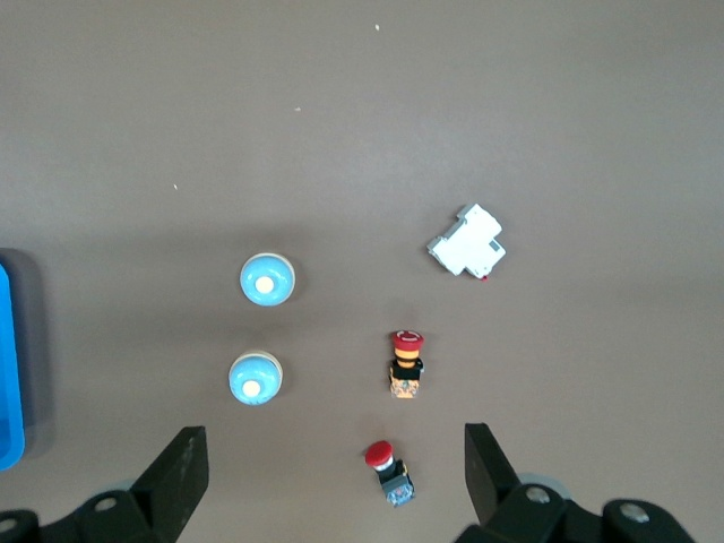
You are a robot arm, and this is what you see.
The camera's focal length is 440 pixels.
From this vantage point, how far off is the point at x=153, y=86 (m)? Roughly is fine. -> 0.49 metres
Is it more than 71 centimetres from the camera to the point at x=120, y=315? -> no
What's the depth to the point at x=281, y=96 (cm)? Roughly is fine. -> 50 centimetres
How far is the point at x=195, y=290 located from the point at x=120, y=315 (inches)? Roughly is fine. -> 4 inches
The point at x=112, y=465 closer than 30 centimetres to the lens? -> no
